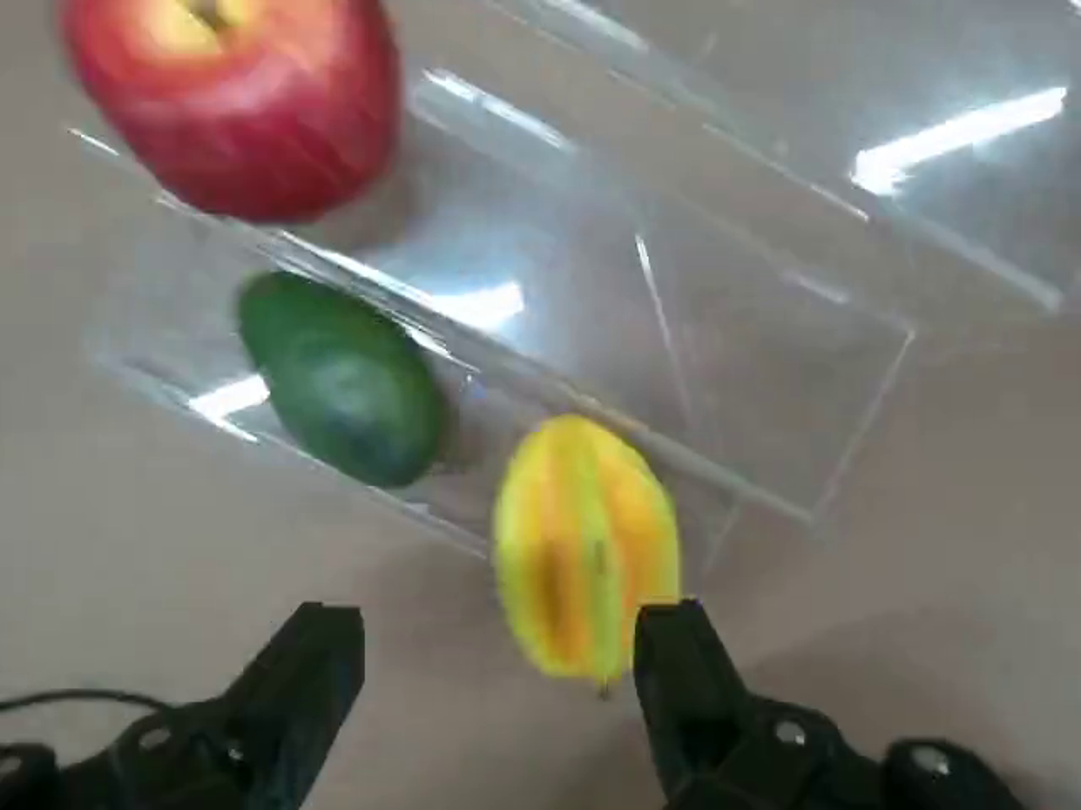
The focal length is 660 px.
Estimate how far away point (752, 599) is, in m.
0.333
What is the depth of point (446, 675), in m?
0.324
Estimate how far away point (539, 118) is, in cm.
30.8
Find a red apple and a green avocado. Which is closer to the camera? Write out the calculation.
Red apple: pixel (237, 100), depth ≈ 14.7 cm
Green avocado: pixel (342, 380), depth ≈ 22.9 cm
Comparison: 14.7 < 22.9
Closer: red apple
